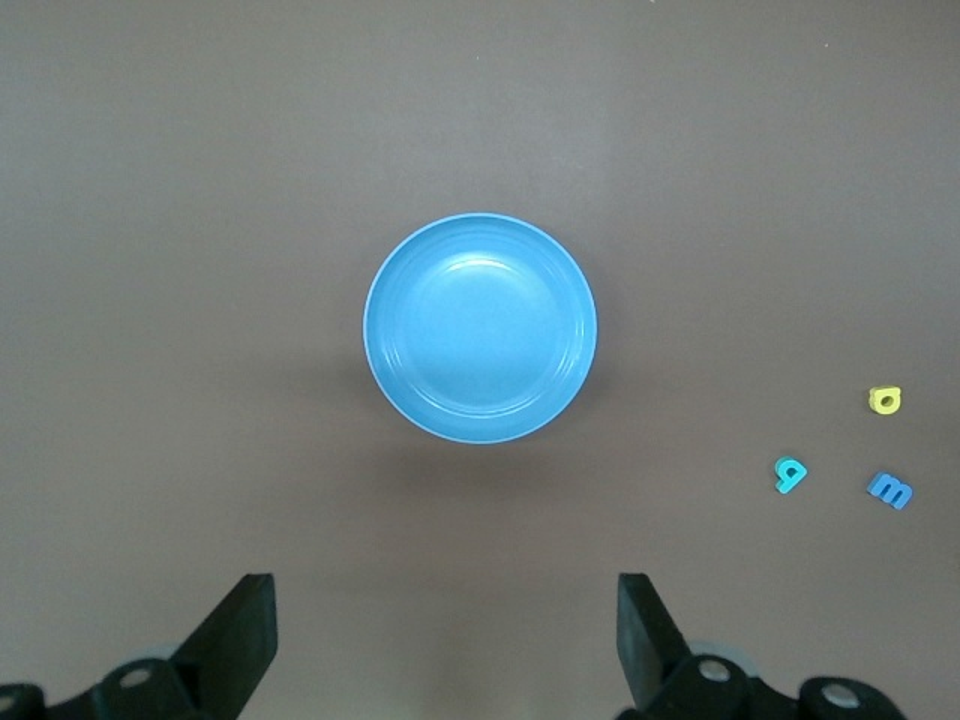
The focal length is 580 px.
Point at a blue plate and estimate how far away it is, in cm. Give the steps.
Location: (482, 329)
Edge pixels: (363, 328), (597, 328)
Size in the image = 597 - 363 = 234 px
Actual size ~ 19.9 cm
Depth = focal length * actual size / size in the image = 580 * 19.9 / 234 = 49.3 cm
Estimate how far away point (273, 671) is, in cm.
58.2
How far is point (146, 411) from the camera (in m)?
0.533
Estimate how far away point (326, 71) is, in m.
0.479
